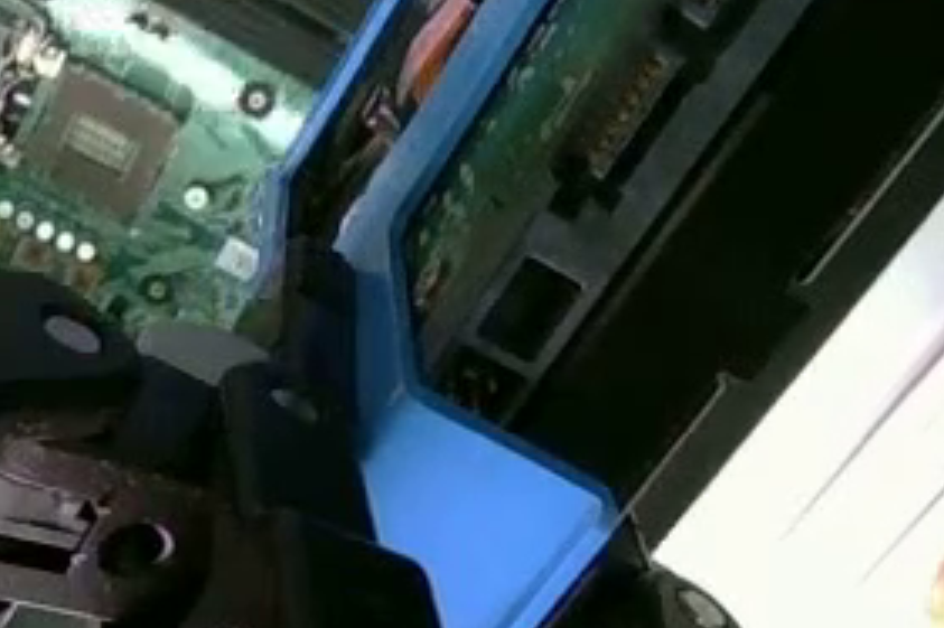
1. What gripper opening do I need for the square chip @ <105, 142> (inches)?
1.7 inches
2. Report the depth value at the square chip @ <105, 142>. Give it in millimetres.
431 millimetres
